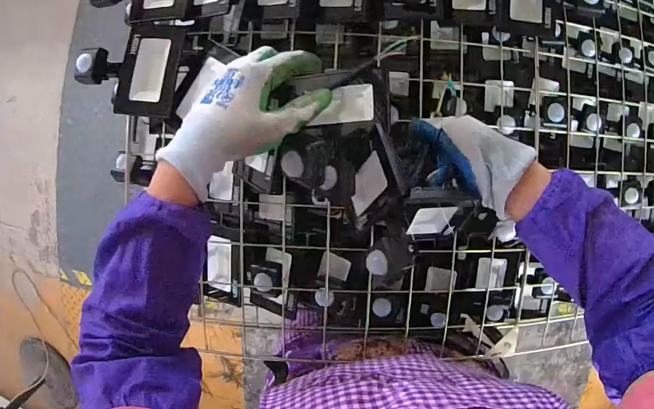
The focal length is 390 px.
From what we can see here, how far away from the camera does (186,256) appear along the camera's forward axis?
305 mm

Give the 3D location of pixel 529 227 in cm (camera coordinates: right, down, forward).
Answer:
(17.5, 2.3, 30.8)

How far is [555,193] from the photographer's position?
29.0 cm

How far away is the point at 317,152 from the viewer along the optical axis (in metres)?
0.33

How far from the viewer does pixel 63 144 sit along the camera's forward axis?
4.144ft

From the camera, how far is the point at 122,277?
27.9 centimetres

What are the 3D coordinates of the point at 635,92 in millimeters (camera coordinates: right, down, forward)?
(522, -175, 487)

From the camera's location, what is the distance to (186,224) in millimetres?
292

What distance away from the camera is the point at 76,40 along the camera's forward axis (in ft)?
3.94

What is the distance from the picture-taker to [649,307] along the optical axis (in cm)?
23.6

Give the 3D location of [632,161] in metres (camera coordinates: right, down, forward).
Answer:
(0.527, -0.059, 0.520)

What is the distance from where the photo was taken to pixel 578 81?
48.1 cm
